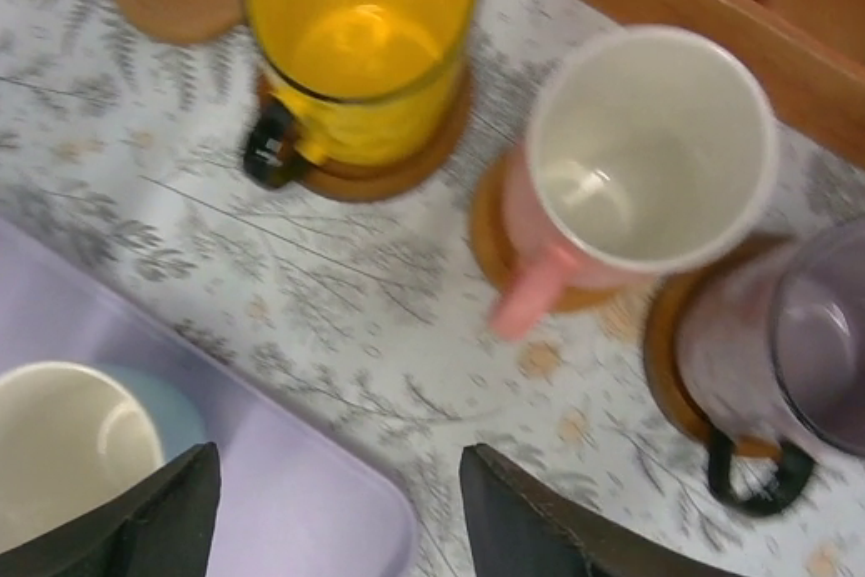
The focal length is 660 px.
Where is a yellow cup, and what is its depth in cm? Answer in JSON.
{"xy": [360, 42], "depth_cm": 31.6}
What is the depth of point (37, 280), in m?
0.340
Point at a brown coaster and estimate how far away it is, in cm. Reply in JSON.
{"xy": [679, 291], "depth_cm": 31.3}
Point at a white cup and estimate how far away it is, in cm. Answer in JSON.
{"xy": [57, 437], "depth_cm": 30.0}
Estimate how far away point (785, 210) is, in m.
0.318
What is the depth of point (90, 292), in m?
0.339
